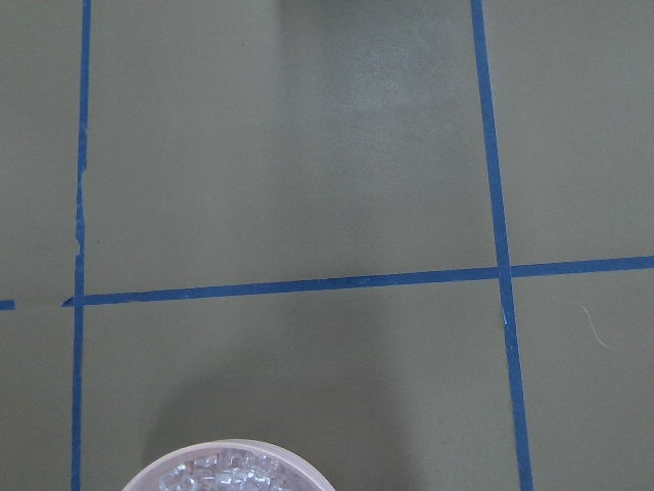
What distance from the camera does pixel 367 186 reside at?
435mm

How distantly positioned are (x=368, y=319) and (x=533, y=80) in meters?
0.261

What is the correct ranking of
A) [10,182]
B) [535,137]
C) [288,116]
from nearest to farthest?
[535,137], [288,116], [10,182]

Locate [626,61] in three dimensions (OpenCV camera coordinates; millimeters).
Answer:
(262, -160, 413)

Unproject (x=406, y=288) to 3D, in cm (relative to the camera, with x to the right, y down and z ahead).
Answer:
(6.9, 4.0, 41.8)

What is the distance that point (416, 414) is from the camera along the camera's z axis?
404 millimetres

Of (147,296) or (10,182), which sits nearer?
(147,296)

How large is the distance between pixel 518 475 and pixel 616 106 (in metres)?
0.323

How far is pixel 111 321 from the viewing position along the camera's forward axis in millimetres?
459

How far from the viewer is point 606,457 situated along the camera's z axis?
1.235 ft

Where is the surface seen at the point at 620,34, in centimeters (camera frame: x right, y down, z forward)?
(25.9, -18.6, 41.7)

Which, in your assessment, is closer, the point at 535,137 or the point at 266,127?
the point at 535,137

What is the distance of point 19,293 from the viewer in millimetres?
479

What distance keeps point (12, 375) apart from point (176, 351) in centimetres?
17.6

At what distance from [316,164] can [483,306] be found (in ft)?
0.650

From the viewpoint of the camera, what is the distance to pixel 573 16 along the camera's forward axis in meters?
0.425

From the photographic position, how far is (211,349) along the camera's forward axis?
1.443 ft

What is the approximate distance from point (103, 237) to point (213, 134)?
15.1 centimetres

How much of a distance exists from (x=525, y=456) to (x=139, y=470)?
34.2cm

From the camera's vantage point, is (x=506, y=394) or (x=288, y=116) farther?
(x=288, y=116)

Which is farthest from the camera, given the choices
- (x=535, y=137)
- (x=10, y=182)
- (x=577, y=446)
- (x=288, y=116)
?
(x=10, y=182)

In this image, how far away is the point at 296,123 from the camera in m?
0.454

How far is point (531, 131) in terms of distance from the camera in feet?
1.372
